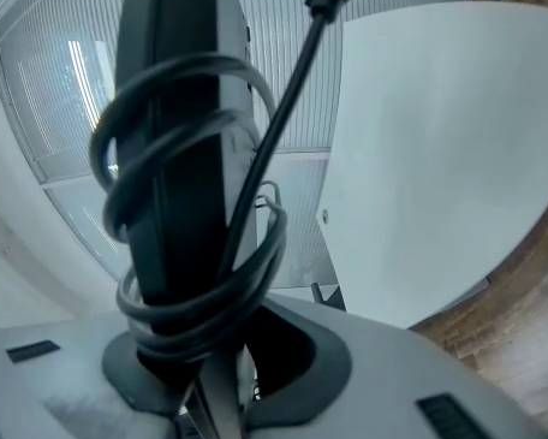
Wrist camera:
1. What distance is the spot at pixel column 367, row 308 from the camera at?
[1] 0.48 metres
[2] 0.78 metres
[1] 0.48 metres
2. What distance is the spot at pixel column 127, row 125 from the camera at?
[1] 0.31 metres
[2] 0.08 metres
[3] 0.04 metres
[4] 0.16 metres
[3] 0.04 metres
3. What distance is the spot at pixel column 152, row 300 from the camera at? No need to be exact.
0.06 metres
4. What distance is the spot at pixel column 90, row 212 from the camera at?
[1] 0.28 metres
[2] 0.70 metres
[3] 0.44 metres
[2] 0.70 metres
